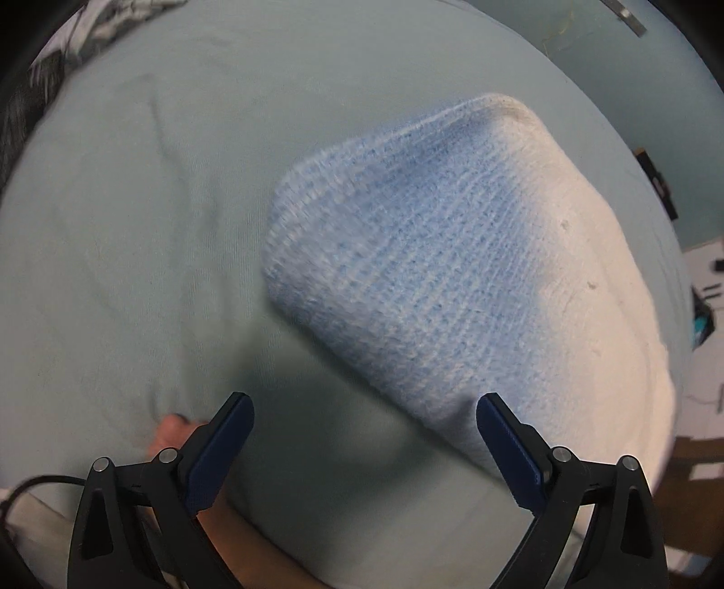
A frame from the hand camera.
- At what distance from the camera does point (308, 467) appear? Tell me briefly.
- Close to 14.3 cm.
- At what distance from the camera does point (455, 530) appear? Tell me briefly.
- Close to 15.7 cm.
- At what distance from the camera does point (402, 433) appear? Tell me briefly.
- Close to 15.7 cm.
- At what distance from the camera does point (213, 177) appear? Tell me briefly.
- Close to 15.1 cm.
